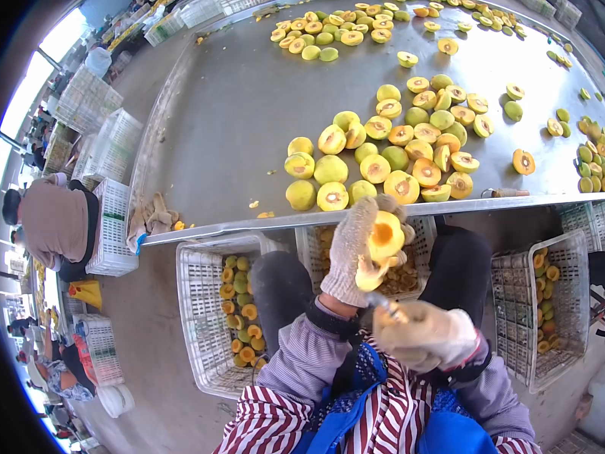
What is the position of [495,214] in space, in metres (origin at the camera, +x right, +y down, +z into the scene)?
(0.780, -0.053, 0.706)

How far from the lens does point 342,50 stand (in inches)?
22.33

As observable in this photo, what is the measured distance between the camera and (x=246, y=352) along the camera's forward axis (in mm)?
825

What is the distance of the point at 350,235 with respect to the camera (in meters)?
0.254

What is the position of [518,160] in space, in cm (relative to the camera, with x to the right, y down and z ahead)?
(49.4, -16.2, 34.9)

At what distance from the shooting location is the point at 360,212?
0.853ft

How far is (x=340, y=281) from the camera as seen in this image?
25.4cm

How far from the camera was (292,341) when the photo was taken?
0.865ft

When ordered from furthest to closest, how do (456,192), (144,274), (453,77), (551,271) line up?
(144,274) > (551,271) > (453,77) > (456,192)

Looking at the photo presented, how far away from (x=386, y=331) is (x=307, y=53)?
749 mm

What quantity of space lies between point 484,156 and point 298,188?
0.449 m

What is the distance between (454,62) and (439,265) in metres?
0.621

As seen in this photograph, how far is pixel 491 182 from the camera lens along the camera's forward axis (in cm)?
39.3

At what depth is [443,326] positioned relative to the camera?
189mm

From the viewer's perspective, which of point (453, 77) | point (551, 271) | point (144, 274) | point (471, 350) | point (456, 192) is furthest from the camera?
point (144, 274)

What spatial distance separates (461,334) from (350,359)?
0.223m

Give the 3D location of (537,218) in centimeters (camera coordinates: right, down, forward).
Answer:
(104.5, -4.2, 63.8)

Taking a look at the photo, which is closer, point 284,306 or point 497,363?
point 497,363

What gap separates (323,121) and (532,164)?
53.3cm

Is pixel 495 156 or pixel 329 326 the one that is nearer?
pixel 329 326

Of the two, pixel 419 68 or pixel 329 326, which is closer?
pixel 329 326

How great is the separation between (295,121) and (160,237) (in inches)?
17.88

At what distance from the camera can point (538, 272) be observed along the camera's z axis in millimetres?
566
